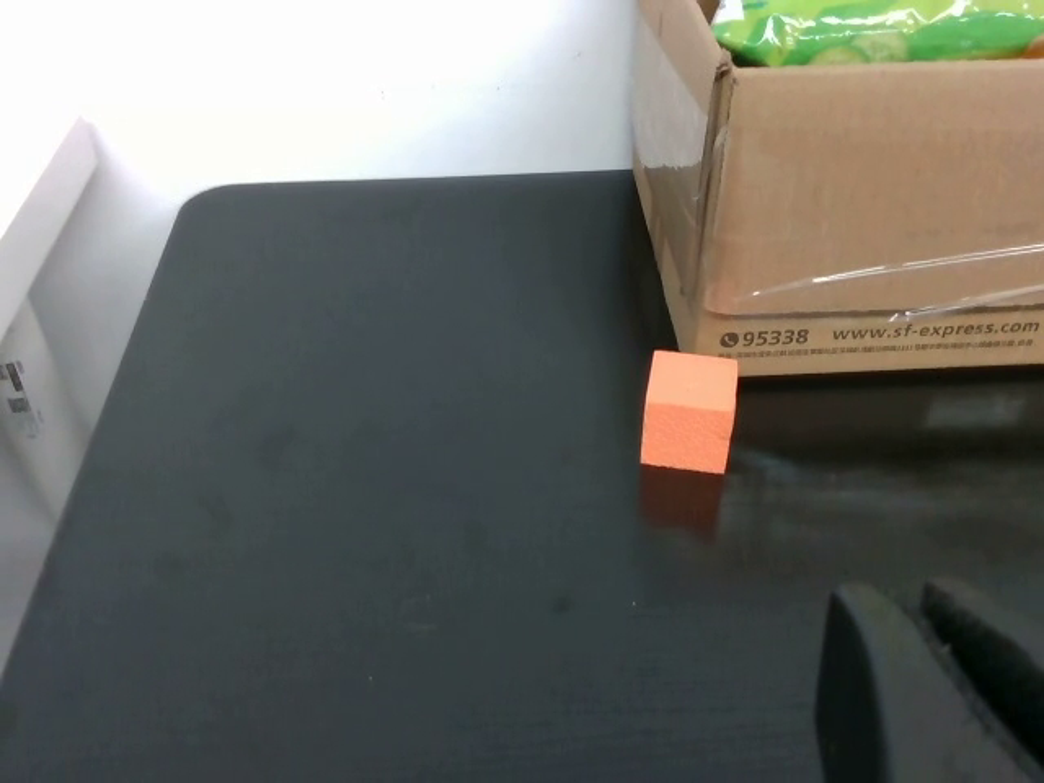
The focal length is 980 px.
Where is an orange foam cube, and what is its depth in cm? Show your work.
Location: (690, 398)
Edge pixels: (677, 525), (696, 356)
Span in pixels = sqrt((696 - 677)**2 + (525 - 356)**2) = 170 px
True span ~ 7.6 cm
Distance = focal length * true span / span in pixels = 980 * 7.6 / 170 = 43.8 cm
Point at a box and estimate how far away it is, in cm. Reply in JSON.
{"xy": [845, 212], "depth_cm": 41.0}
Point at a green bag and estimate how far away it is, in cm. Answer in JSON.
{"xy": [762, 31], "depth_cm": 48.2}
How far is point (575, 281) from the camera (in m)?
0.544
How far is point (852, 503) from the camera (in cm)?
41.5
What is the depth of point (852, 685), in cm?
10.1
